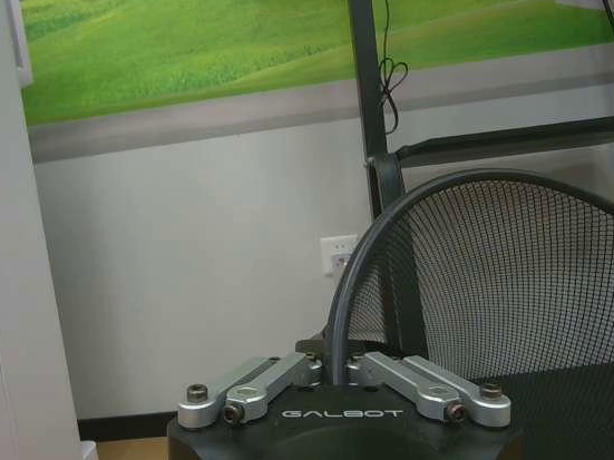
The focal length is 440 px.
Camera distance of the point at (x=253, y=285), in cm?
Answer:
102.0 centimetres
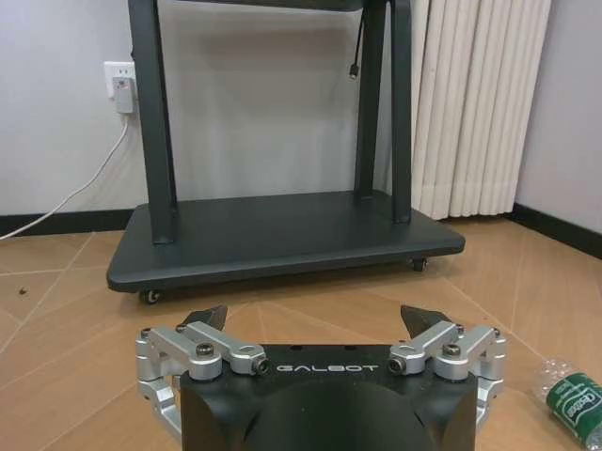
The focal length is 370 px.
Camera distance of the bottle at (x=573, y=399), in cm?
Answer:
41.4 centimetres
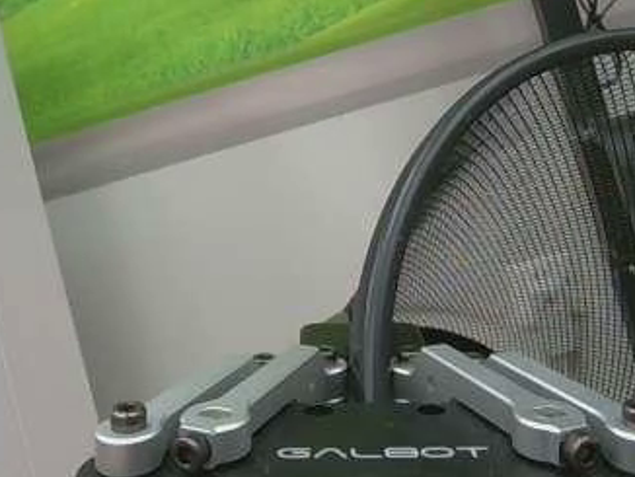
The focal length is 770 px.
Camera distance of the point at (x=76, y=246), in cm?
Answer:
110.7 centimetres
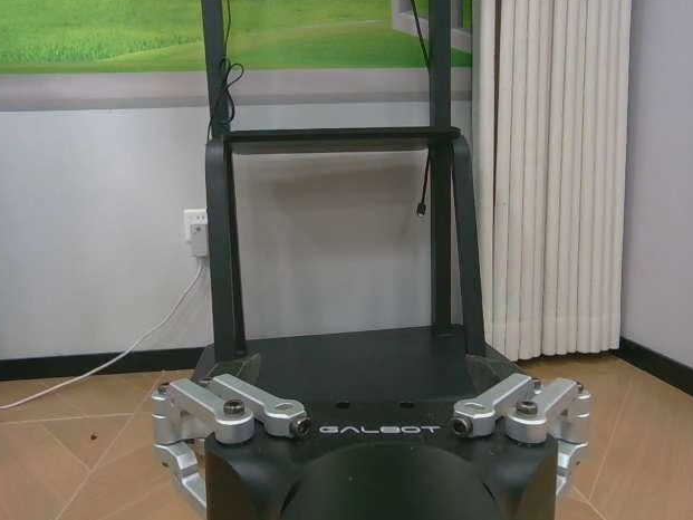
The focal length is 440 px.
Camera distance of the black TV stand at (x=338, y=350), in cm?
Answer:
105.6 centimetres
